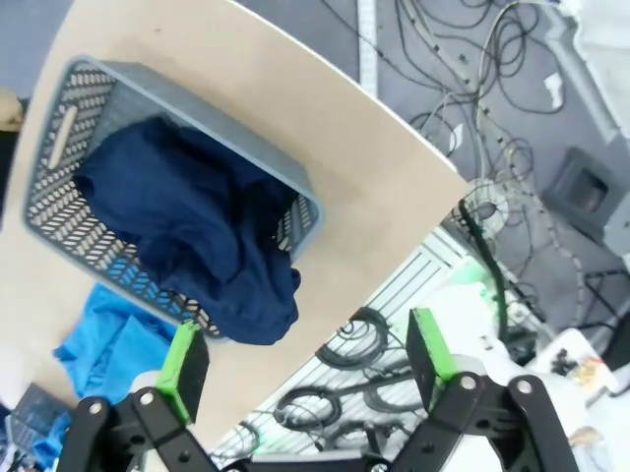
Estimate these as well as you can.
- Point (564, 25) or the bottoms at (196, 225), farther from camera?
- point (564, 25)
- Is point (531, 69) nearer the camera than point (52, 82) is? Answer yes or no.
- no
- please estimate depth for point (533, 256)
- 1552 mm
